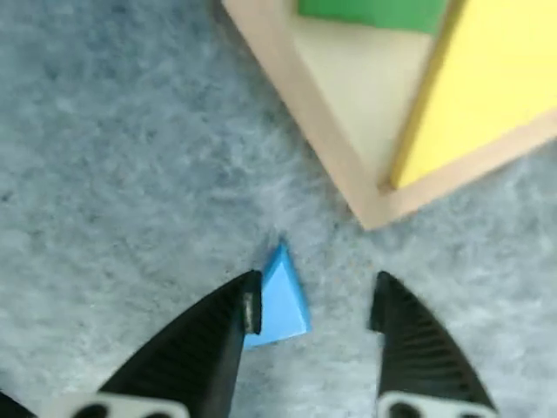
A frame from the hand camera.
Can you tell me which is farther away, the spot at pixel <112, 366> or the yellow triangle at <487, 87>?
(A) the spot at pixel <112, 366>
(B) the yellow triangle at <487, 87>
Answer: A
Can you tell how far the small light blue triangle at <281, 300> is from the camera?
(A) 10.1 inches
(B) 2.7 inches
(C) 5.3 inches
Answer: C
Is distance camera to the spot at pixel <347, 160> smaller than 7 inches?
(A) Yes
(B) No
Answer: A
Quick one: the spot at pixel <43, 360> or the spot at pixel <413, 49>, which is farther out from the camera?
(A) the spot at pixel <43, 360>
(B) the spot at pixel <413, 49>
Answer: A
